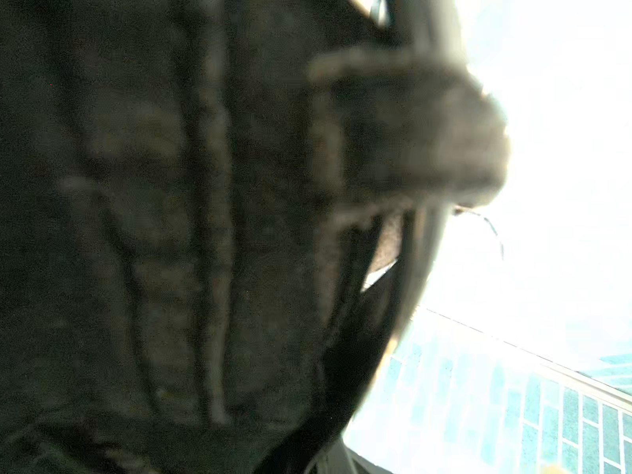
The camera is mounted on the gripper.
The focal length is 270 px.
Q: Identify whichever of pixel (601, 157) and pixel (454, 380) lies farther from the camera.
A: pixel (454, 380)
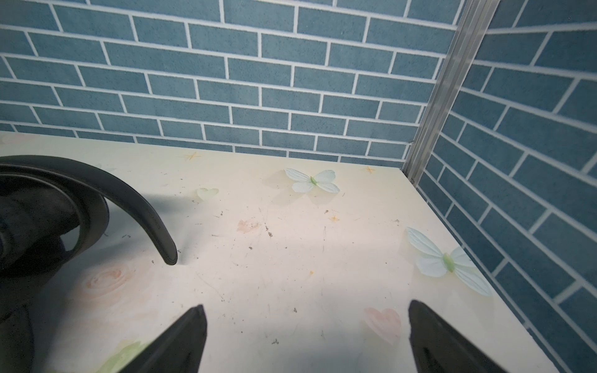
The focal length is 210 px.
Q: Identify whichever of pixel (221, 65) and pixel (235, 302) lies farther from the camera.
A: pixel (221, 65)
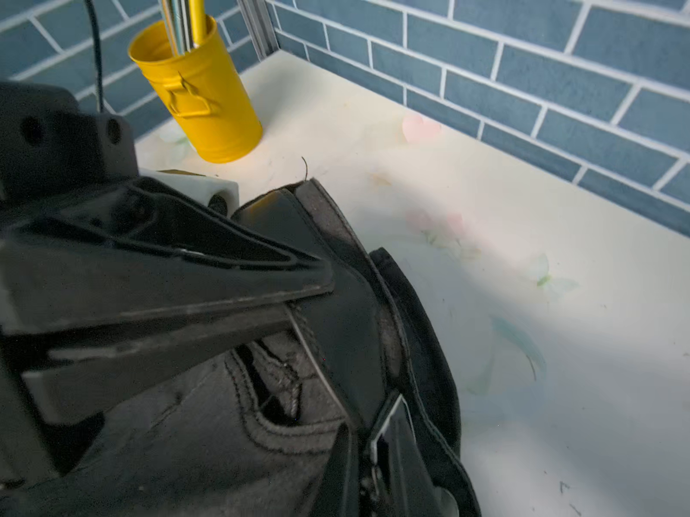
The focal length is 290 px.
Q: Identify whichever of pixel (431, 90) and pixel (570, 38) lies farther from the camera.
A: pixel (431, 90)
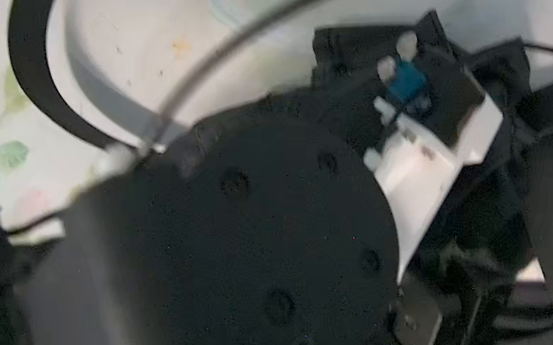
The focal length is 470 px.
Q: Identify whichever of pixel (463, 102) and pixel (59, 148) lies farther from the camera.
A: pixel (59, 148)
